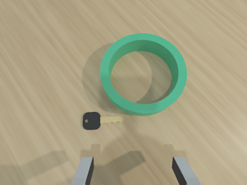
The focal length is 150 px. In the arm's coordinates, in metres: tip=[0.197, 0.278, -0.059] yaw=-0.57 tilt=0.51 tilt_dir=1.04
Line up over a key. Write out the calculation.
Key: pixel (98, 120)
Going straight down, the gripper lands at: (131, 157)
Gap right in the picture: about -0.036 m
Gap up in the picture: about 0.038 m
Picture right, in the arm's axes = (cos(yaw), sin(yaw)) = (cos(-0.57), sin(-0.57)) = (0.842, -0.540)
Picture up, in the arm's axes = (-sin(yaw), cos(yaw)) = (0.540, 0.842)
Move = gap right * picture right + gap up * picture up = -0.036 * (0.842, -0.540) + 0.038 * (0.540, 0.842) = (-0.010, 0.051) m
Target = tip + move = (0.197, 0.278) + (-0.010, 0.051) = (0.187, 0.329) m
Distance to move = sqrt((-0.010)^2 + 0.051^2) = 0.052 m
Lined up before the move (within 0.02 m)? 0.052 >= 0.02, so no
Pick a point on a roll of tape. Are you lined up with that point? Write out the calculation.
Roll of tape: pixel (155, 48)
Going straight down, the gripper lands at: (131, 157)
Gap right in the picture: about 0.032 m
Gap up in the picture: about 0.125 m
Picture right, in the arm's axes = (cos(yaw), sin(yaw)) = (cos(-0.57), sin(-0.57)) = (0.842, -0.540)
Picture up, in the arm's axes = (-sin(yaw), cos(yaw)) = (0.540, 0.842)
Move = gap right * picture right + gap up * picture up = 0.032 * (0.842, -0.540) + 0.125 * (0.540, 0.842) = (0.094, 0.088) m
Target = tip + move = (0.197, 0.278) + (0.094, 0.088) = (0.291, 0.366) m
Distance to move = sqrt(0.094^2 + 0.088^2) = 0.129 m
Lined up (within 0.02 m)? 0.129 >= 0.02, so no
